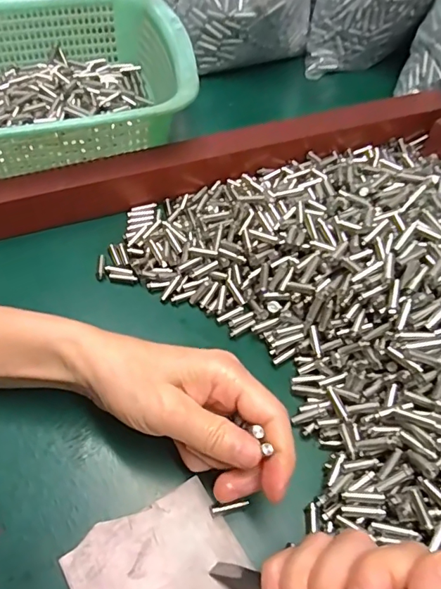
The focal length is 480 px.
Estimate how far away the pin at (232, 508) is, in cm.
26.1
